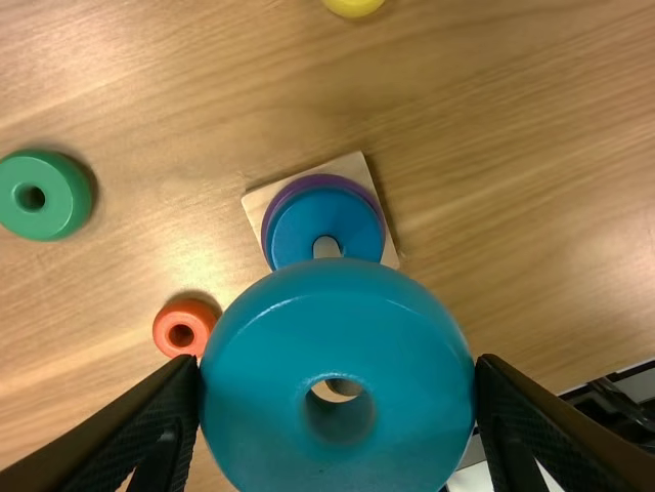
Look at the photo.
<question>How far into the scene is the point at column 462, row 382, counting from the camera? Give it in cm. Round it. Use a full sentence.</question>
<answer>From the viewpoint of this photo, the point at column 462, row 382 is 8 cm away.</answer>
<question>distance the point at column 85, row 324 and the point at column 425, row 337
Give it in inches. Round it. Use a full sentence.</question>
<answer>The 3D distance between the point at column 85, row 324 and the point at column 425, row 337 comes to 11 in.</answer>
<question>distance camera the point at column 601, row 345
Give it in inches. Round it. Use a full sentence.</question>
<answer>The camera is separated from the point at column 601, row 345 by 13 in.</answer>
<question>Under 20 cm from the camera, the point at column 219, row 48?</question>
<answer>no</answer>
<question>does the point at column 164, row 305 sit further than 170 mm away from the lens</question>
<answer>yes</answer>
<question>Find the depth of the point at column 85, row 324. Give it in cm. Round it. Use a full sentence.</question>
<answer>The camera sees the point at column 85, row 324 at a depth of 29 cm.</answer>
